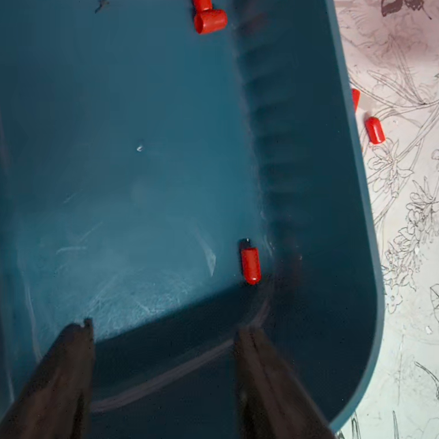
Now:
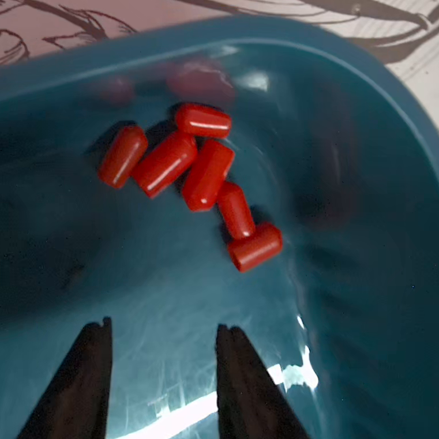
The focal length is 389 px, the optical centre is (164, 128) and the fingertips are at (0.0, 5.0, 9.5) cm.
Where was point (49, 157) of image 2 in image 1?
out of view
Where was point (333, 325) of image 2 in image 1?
[254, 72]
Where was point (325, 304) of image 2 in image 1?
[249, 61]
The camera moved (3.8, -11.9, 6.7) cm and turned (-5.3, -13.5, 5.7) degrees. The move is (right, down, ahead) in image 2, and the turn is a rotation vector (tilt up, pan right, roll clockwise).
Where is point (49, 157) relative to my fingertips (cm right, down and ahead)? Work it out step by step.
Same point in image 1: out of view, so can't triangulate
Estimated depth ≈ 12.4 cm
Right of the camera = (x - centre x) * depth / focal length = (49 - 164) * 12.4 / 389 = -3.7 cm
Down from the camera = (y - centre y) * depth / focal length = (157 - 128) * 12.4 / 389 = 0.9 cm
Offset = (right, down, depth) - fingertips = (-3.7, 0.9, 12.4) - (0.0, 5.0, 9.5) = (-3.7, -4.1, 2.9) cm
Would closing now pinch that exact spot? no
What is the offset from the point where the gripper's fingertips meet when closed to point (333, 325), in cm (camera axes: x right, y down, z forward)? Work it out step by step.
Same point in image 1: (254, 72)
Lens distortion: small
With the camera's turn undone = (254, 72) rotated by (5.3, 13.5, -5.7) degrees = (352, 13)
Shift in y = 13 - 325 = -312 px
Pixels from centre = 13 - 128 = -115 px
Depth = (focal length * move down - pixels from centre * move ahead) / shift = (389 * (-11.9) - (-115) * 6.7) / (-312) = (-4629.1 - (-770.5)) / (-312) = -3858.6 / (-312) = 12.4 cm
Right of the camera ≈ 5.4 cm
Down from the camera ≈ 5.9 cm
Offset = (right, down, depth) - fingertips = (5.4, 5.9, 12.4) - (0.0, 5.0, 9.5) = (5.4, 0.9, 2.9) cm
Would closing now pinch that exact spot? no
